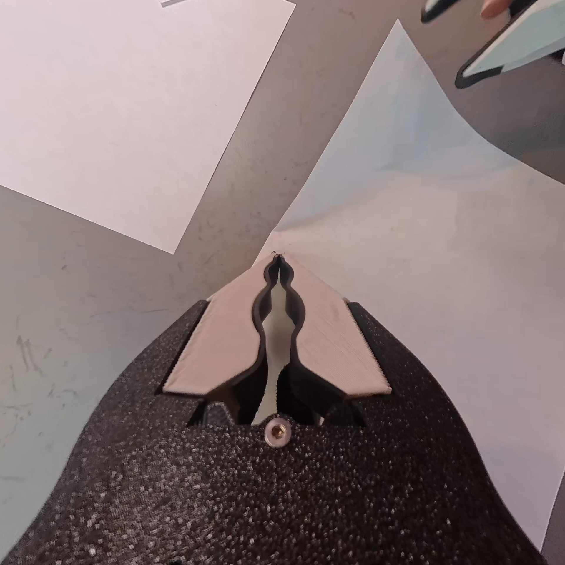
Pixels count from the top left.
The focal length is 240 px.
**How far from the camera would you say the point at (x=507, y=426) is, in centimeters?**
It's about 14.1cm away.

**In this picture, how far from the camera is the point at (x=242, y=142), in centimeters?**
That's 16.6cm.

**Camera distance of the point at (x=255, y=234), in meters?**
Somewhere near 0.156m.

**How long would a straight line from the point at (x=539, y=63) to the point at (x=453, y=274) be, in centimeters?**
Roughly 18.6cm in a straight line.

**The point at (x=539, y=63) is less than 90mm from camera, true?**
No

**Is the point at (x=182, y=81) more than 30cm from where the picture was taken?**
No

